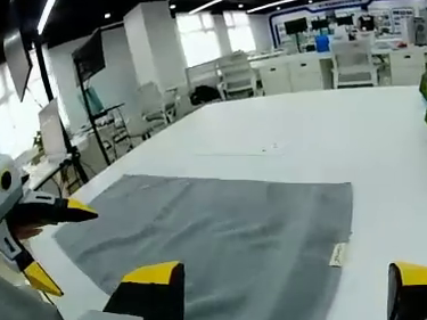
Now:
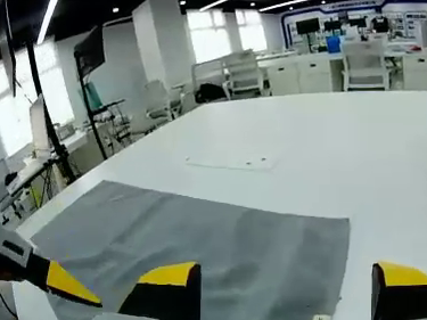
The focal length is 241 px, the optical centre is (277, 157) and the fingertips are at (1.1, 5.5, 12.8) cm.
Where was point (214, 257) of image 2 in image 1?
[248, 219]
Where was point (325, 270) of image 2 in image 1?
[337, 218]
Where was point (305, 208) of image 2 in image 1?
[316, 178]
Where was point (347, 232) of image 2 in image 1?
[351, 191]
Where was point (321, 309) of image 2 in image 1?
[339, 240]
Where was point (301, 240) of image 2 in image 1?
[316, 200]
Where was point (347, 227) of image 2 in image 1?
[350, 188]
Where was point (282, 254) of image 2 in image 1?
[303, 210]
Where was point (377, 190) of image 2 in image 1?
[370, 164]
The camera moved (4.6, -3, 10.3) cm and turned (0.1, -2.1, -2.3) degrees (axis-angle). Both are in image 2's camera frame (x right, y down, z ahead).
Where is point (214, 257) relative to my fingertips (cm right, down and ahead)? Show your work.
In image 1: (248, 219)
Lens distortion: too large to triangulate
Depth ≈ 29.1 cm
Right of the camera ≈ -8.3 cm
Down from the camera ≈ 13.2 cm
Offset = (right, down, depth) - fingertips = (-8.3, 13.2, 29.1) - (1.1, 5.5, 12.8) = (-9.4, 7.7, 16.3) cm
Would closing now pinch that exact spot? no
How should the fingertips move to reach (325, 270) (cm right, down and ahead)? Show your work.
In image 1: (337, 218)
Lens distortion: too large to triangulate
Depth ≈ 24.6 cm
Right of the camera ≈ 5.3 cm
Down from the camera ≈ 12.7 cm
Offset = (right, down, depth) - fingertips = (5.3, 12.7, 24.6) - (1.1, 5.5, 12.8) = (4.2, 7.2, 11.8) cm
Would closing now pinch that exact spot? no
